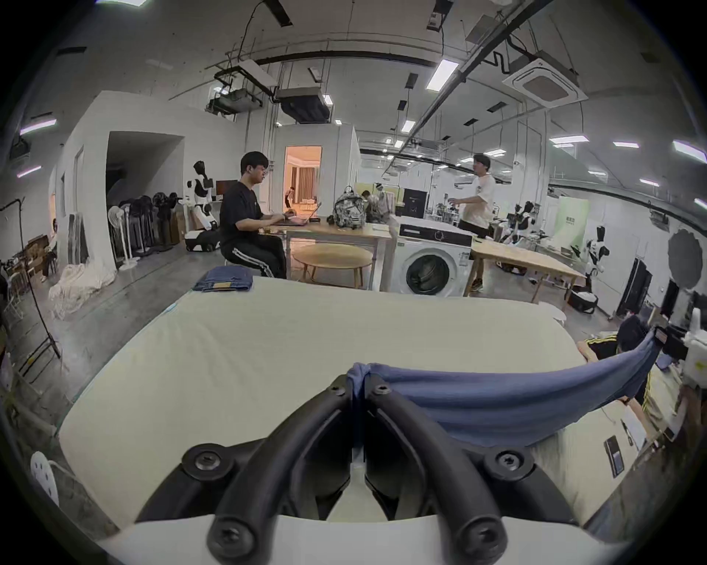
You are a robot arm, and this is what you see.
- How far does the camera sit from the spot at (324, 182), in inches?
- 228.3 in.
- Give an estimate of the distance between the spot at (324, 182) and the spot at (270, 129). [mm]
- 2393 mm.
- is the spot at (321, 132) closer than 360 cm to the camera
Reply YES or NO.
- NO.
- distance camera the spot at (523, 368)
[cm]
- 55.5 cm.
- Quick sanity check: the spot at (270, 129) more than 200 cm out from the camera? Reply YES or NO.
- YES.
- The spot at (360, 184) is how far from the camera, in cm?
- 714.1 cm.
